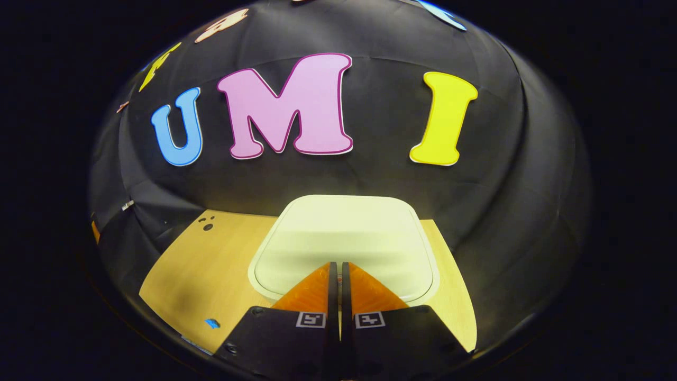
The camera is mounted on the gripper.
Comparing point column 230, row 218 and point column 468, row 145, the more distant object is point column 230, row 218.
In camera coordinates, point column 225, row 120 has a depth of 0.340 m.
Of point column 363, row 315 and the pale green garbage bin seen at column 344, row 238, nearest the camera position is point column 363, row 315.
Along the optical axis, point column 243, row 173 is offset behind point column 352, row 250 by 0.287 m.
